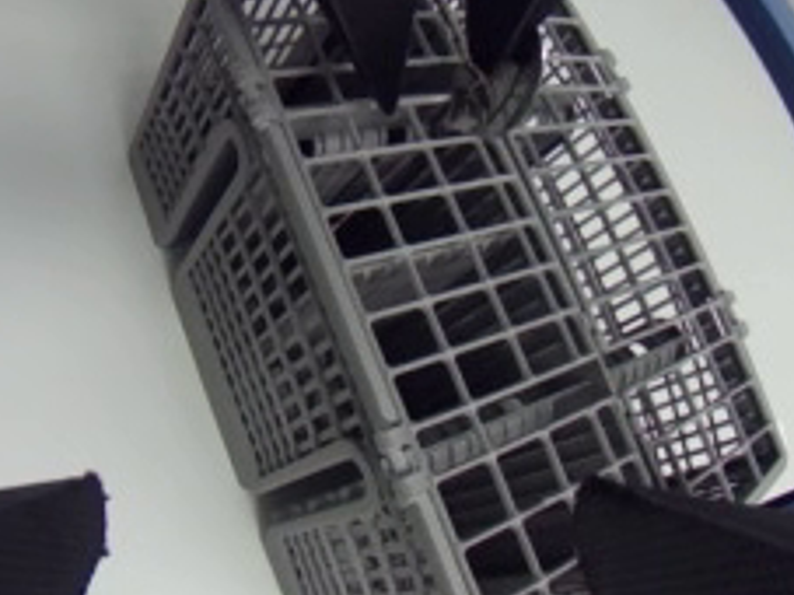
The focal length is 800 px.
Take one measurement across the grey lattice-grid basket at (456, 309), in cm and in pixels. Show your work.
Physical size ~ 17.9 cm
Opposite edges: (200, 369), (666, 187)
Size in the image = sqrt((666 - 200)**2 + (369 - 187)**2) = 500 px
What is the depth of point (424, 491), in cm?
18.1
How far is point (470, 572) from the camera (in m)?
0.179
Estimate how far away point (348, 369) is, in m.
0.197
